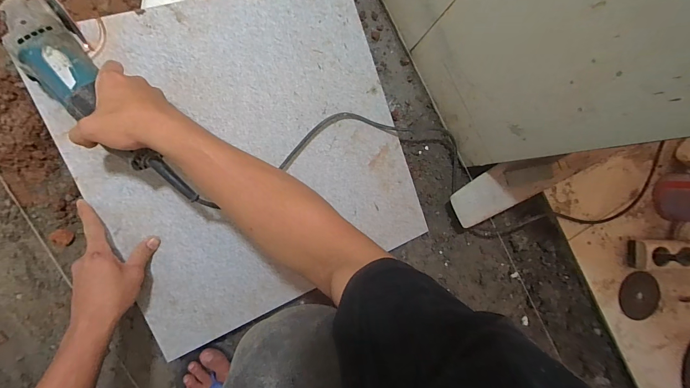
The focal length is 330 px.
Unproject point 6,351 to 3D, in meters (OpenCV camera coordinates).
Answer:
(-0.554, 0.257, 0.545)

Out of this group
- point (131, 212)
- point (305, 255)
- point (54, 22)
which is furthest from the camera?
point (131, 212)

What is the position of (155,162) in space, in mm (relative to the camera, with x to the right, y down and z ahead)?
(-235, -39, 413)

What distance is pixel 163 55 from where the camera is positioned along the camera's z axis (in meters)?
0.49

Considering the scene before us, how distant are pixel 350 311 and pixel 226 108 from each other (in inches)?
15.75

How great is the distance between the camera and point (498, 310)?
682mm

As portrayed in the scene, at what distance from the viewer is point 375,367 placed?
0.21 metres

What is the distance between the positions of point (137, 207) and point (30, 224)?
0.22 meters

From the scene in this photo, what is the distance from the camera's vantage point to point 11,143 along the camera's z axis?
54.8 centimetres

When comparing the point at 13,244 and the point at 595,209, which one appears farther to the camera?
the point at 595,209

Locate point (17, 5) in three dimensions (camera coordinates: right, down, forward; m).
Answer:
(-0.386, -0.222, 0.392)

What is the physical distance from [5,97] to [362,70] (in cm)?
59.3

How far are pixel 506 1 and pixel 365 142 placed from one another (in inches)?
11.55

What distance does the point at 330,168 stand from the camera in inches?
22.93

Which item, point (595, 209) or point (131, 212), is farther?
point (595, 209)

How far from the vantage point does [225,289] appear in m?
0.54

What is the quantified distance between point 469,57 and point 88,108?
19.76 inches

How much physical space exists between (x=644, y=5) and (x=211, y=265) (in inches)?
23.12

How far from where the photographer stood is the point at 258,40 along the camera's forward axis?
1.748 ft

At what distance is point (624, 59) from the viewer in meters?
0.30

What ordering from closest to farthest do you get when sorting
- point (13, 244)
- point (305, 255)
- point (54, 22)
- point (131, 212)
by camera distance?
point (305, 255)
point (54, 22)
point (131, 212)
point (13, 244)

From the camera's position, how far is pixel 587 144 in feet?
1.28

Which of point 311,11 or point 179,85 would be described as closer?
point 179,85
